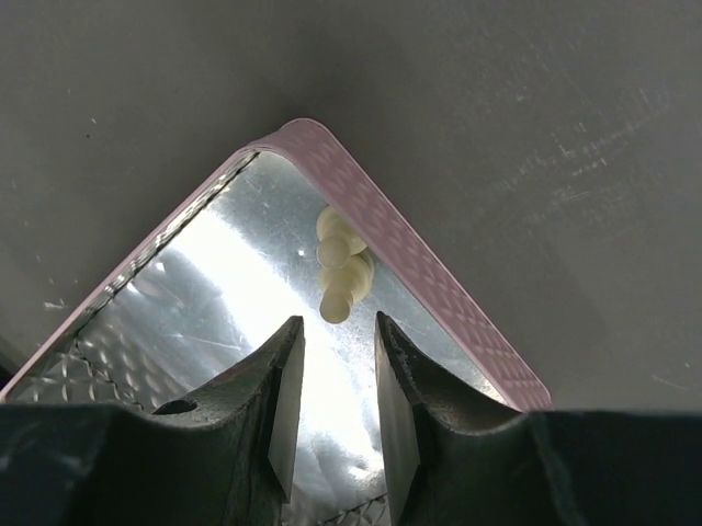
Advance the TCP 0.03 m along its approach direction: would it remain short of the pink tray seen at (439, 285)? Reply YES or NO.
NO
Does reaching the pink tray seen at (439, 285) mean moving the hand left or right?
right
